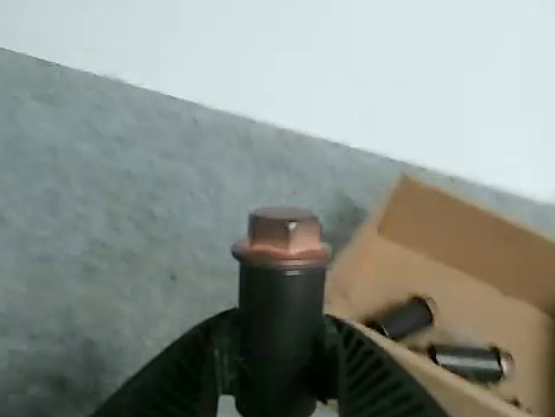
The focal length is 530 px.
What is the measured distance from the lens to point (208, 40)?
43.9 cm

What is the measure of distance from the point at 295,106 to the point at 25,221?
9.32 inches

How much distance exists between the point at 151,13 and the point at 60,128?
12.1 cm

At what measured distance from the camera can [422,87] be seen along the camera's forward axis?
0.44m

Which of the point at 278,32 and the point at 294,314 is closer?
the point at 294,314

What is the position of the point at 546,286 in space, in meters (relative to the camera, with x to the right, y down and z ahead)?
(0.166, 0.049, 0.323)

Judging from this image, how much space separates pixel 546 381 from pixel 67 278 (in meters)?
0.26

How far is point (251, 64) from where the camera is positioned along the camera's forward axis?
0.44 meters

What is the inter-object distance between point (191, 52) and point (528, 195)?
0.32 m

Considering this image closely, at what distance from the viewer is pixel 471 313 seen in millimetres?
315

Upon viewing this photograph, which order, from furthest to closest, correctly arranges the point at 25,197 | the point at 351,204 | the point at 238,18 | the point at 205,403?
the point at 238,18, the point at 351,204, the point at 25,197, the point at 205,403

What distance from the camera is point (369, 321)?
0.29 metres

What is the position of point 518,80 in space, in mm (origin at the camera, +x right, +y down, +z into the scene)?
(195, -104, 428)

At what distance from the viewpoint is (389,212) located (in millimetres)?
348

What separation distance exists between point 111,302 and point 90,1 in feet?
0.91

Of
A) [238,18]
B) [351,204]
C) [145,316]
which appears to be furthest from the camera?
[238,18]

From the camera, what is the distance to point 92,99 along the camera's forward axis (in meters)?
0.43

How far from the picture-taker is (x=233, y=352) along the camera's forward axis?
0.380 feet

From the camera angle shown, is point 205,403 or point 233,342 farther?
point 233,342

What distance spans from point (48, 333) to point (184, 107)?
254 mm

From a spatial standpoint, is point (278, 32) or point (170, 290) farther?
point (278, 32)

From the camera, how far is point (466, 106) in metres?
0.44

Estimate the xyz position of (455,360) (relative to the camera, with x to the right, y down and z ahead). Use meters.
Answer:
(0.087, 0.074, 0.255)
